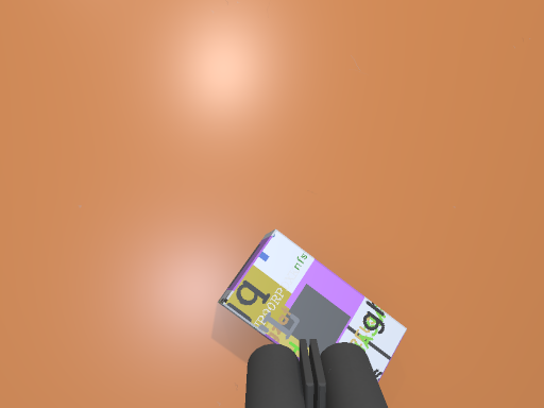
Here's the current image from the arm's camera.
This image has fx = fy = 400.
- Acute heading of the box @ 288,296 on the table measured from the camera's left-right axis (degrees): 35°
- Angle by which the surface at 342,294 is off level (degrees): 0°
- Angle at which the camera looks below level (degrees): 72°
